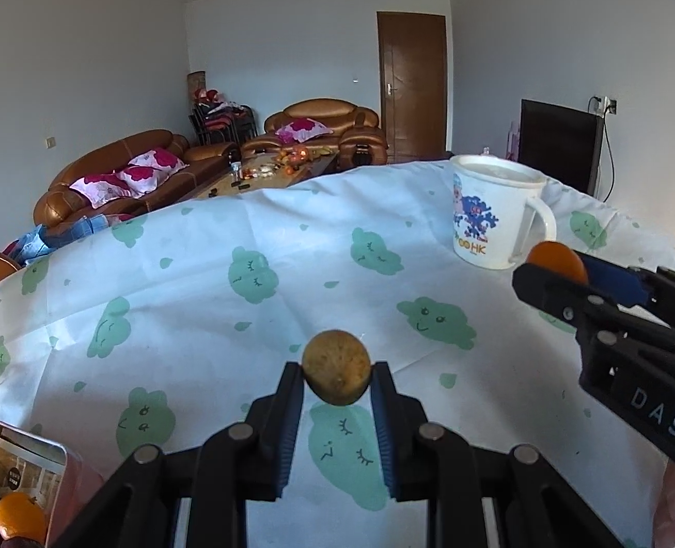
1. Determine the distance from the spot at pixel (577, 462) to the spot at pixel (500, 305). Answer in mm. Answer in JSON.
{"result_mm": 148}
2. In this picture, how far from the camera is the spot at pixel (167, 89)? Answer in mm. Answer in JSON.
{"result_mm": 3065}
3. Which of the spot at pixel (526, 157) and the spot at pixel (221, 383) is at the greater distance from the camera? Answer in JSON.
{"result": "spot at pixel (526, 157)"}
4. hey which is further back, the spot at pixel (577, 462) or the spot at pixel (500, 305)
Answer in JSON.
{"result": "spot at pixel (500, 305)"}
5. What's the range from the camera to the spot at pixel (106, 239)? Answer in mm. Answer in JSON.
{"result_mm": 263}
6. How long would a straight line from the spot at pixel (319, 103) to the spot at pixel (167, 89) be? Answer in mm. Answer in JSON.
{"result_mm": 1979}
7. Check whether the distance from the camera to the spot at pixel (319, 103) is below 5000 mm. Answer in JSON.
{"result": true}
